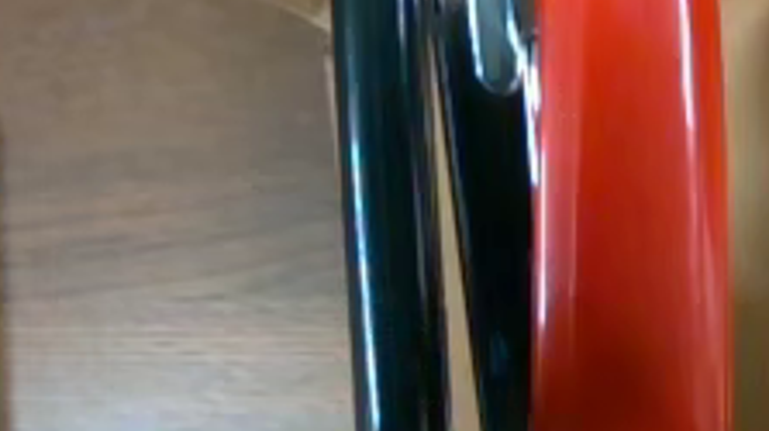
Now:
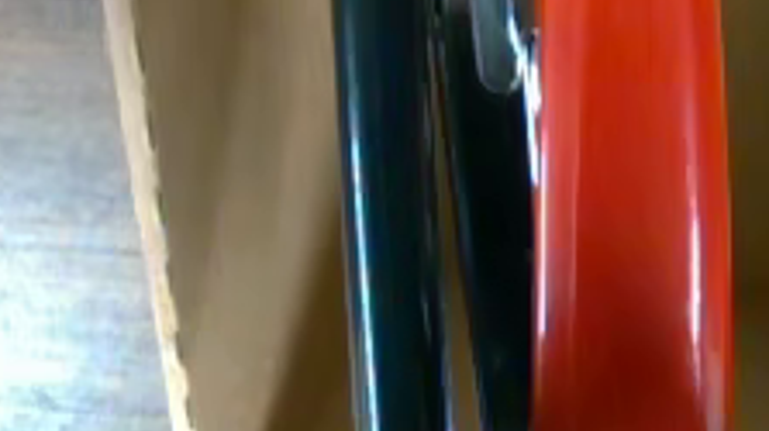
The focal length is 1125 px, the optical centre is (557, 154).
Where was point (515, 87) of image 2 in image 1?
moved
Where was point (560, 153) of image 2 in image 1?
moved
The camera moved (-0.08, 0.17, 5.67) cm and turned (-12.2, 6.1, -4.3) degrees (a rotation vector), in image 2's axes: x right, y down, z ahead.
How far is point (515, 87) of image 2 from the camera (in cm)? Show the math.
Match in image 1: it moved, so can't triangulate
Estimated depth ≈ 8.0 cm
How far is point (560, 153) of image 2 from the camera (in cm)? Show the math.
Match in image 1: it moved, so can't triangulate
Estimated depth ≈ 7.6 cm
